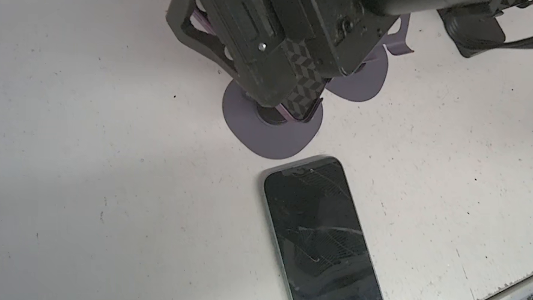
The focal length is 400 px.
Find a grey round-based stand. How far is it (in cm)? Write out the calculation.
Position in the image: (273, 134)
Edge pixels: (223, 113), (315, 135)
Size in pixels = sqrt((315 - 223)^2 + (135 - 113)^2) = 95 px
Actual size: about 8.0 cm
Distance from the camera = focal length * actual size / size in pixels = 400 * 8.0 / 95 = 33.7 cm
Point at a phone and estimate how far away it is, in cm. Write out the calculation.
Position in the image: (333, 288)
Edge pixels: (286, 279), (369, 256)
Size in pixels = sqrt((369 - 286)^2 + (279 - 256)^2) = 86 px
Actual size: about 7.0 cm
Distance from the camera = focal length * actual size / size in pixels = 400 * 7.0 / 86 = 32.6 cm
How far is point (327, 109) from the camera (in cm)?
37.1
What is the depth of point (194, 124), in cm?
32.4
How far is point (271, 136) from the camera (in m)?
0.342
